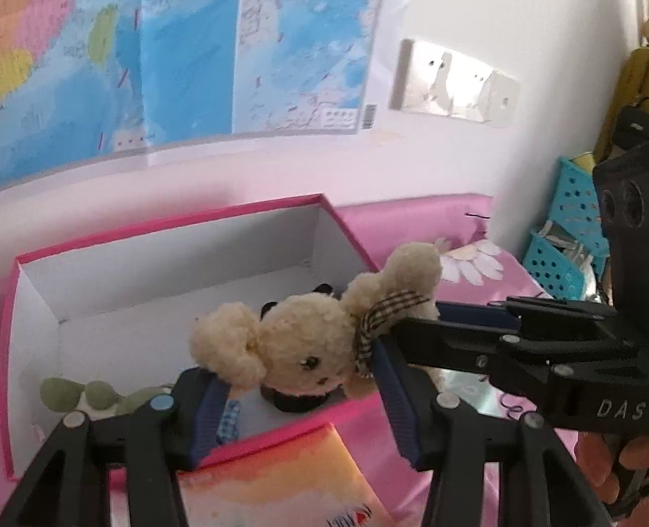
Looking from the camera, how much further away is the spot at pixel (465, 120) than the spot at pixel (448, 496) (centimetres)? A rough figure will do. Number only. 33
How much extra distance from the camera does the spot at pixel (329, 430) have compared with the spot at pixel (365, 524) (centimetres)? A rough figure will do. Number only. 5
How far from the camera would you say the spot at pixel (159, 403) is (centimetres)? A rough figure will do. Number only. 7
How far off is the spot at pixel (448, 496) from the spot at pixel (120, 164) (centimetres)? A rough figure will do. Number only. 29
Find the depth of the spot at pixel (492, 369). [centimetres] A rough figure will do. Number only. 9
Depth of the spot at pixel (120, 164) from the viewer (centimetres)? A rough figure will do. Number only. 21
I want to know how far the spot at pixel (329, 430) is from the spot at pixel (365, 524). [centimetres] A rough figure will do. Number only. 7
